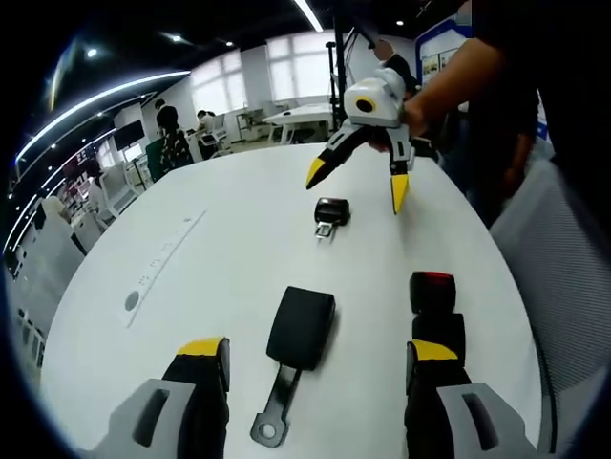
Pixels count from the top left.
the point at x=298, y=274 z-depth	24.6 centimetres
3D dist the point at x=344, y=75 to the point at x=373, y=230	83.8 centimetres
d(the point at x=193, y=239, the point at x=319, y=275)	25.4 centimetres
